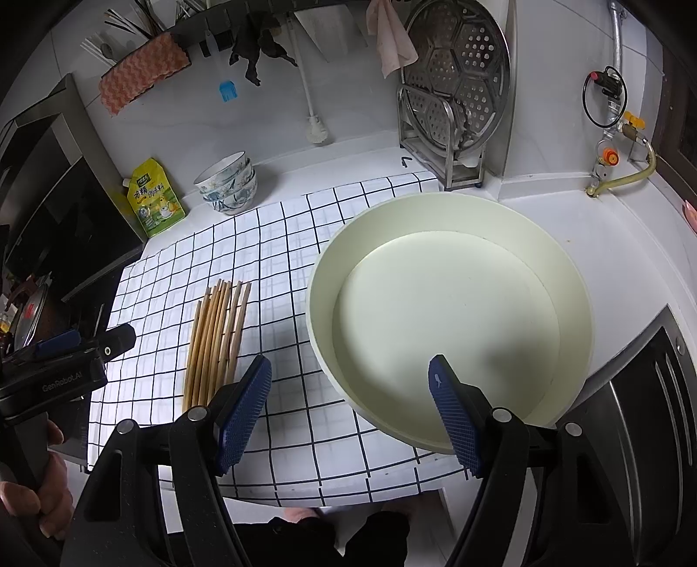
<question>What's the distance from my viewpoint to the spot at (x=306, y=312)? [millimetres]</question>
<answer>Roughly 233 millimetres.</answer>
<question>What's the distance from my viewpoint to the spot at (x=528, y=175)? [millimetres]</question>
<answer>Roughly 379 millimetres.</answer>
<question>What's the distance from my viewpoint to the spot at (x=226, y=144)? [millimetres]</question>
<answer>Roughly 472 millimetres.</answer>
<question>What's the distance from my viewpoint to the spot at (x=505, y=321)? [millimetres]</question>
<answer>Roughly 256 millimetres.</answer>
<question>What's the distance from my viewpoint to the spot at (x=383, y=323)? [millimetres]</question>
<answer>Roughly 281 millimetres.</answer>
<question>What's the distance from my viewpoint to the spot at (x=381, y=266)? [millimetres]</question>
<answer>Roughly 324 millimetres.</answer>
